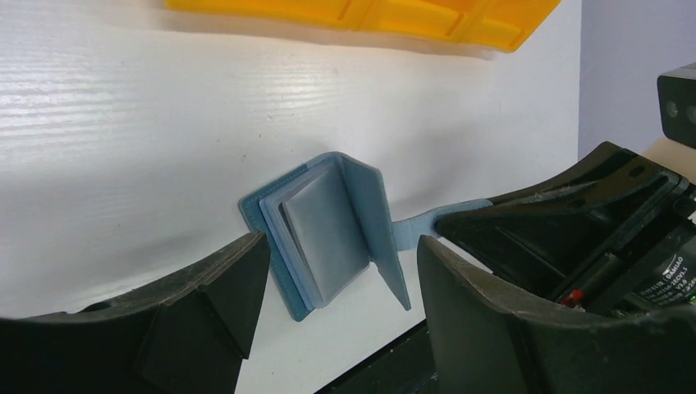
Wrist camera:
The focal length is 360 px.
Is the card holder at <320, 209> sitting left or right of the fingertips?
left
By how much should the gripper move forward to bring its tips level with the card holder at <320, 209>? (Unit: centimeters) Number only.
7.2
